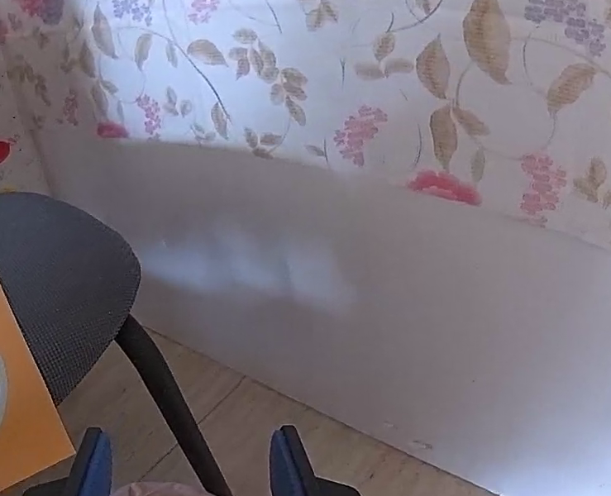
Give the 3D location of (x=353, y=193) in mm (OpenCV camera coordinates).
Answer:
(53, -60, 552)

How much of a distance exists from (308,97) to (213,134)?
154mm

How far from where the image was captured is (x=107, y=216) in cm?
84.1

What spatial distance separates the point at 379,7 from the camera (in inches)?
16.92

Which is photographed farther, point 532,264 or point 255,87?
point 255,87

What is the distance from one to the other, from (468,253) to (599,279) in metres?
0.140

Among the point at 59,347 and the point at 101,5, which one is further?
the point at 101,5

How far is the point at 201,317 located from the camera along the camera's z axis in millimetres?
832

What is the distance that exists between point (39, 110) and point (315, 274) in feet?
1.882

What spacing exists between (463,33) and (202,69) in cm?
31.0

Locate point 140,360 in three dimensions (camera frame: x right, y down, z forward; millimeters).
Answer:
(-104, 71, 305)

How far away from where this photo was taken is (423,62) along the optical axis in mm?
437

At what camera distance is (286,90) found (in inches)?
20.91

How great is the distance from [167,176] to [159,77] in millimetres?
151

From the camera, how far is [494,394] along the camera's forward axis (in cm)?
56.8

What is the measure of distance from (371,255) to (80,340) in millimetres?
375

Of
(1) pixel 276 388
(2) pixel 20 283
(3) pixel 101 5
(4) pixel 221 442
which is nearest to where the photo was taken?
(2) pixel 20 283

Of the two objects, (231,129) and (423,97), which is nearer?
(423,97)

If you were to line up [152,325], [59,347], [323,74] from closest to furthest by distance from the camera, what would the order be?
[59,347]
[323,74]
[152,325]

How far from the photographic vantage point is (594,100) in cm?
36.5

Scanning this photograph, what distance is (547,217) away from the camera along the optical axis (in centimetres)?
43.8

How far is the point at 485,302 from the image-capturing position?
0.520m

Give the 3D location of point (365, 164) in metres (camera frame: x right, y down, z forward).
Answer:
(0.065, -0.087, 0.526)
